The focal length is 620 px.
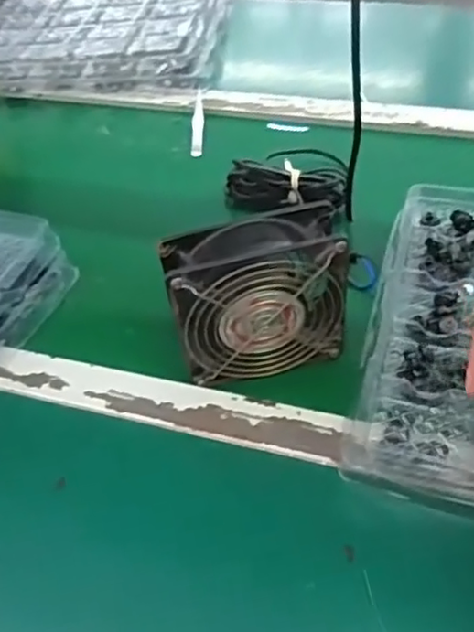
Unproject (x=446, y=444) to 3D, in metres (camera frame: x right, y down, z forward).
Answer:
(0.134, 0.083, 0.382)

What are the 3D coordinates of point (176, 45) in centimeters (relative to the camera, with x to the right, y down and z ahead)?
(-7.3, -32.5, 80.5)

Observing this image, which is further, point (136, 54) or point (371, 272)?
point (136, 54)

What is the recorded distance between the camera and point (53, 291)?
550mm

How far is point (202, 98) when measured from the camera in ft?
2.545

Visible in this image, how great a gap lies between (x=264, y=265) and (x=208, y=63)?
1.692ft

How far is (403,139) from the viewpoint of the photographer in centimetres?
70.1

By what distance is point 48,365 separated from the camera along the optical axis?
1.594 feet

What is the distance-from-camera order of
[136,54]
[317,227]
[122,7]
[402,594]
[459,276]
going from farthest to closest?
[122,7]
[136,54]
[459,276]
[317,227]
[402,594]

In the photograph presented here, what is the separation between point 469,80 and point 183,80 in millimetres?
1963

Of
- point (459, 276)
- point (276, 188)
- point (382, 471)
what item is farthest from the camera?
point (276, 188)

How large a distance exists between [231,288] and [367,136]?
1.228ft

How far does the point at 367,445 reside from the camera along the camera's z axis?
374mm

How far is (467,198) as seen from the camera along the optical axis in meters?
0.555

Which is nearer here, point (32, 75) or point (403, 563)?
point (403, 563)

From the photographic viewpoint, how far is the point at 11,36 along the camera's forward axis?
0.888 m

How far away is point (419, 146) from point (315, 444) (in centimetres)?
41.9

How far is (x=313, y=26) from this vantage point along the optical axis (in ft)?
8.157

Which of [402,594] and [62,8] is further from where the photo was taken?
[62,8]

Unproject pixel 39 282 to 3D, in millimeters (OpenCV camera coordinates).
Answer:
(-167, -26, 537)

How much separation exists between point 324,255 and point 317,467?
14.0 centimetres

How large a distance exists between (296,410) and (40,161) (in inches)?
26.19

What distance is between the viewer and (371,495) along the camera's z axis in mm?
384
